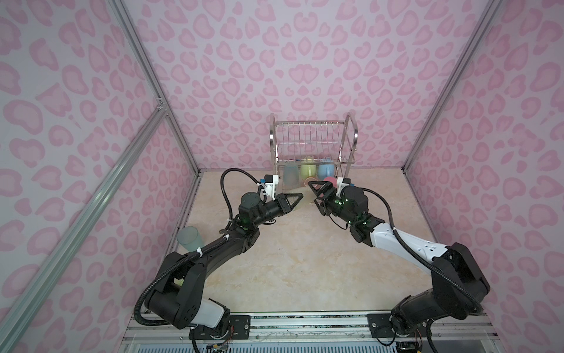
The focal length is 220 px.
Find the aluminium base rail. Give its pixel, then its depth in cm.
(268, 327), 75.9 cm
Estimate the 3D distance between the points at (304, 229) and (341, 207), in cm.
32.0
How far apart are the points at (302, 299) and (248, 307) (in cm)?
19.7
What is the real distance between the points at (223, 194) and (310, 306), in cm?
50.9
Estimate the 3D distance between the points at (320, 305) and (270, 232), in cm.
35.4
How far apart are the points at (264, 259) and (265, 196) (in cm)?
31.8
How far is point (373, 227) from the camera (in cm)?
62.0
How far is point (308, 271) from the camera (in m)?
0.88
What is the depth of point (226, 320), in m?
0.66
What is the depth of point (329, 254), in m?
0.92
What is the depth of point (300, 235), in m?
0.98
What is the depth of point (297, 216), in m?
1.03
